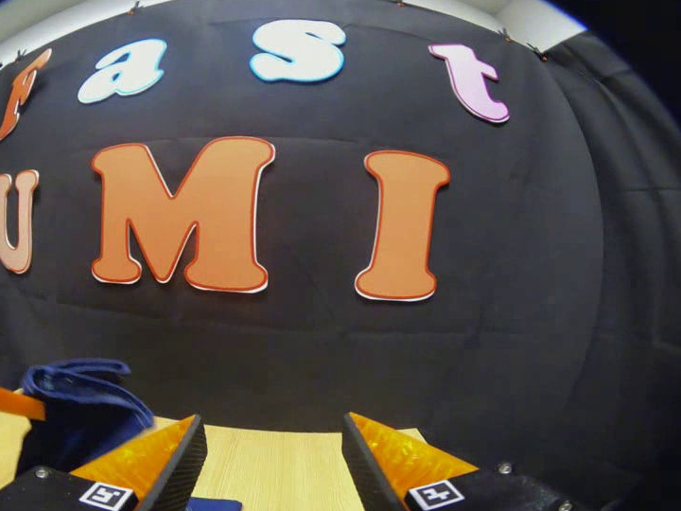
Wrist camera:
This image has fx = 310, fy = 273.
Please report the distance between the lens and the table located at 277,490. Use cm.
35.2 cm
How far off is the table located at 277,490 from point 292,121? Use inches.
27.5 in
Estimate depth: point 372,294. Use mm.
495 mm
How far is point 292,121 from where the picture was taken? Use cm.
43.7 cm
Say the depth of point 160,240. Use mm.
426 mm
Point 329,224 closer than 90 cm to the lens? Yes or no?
yes
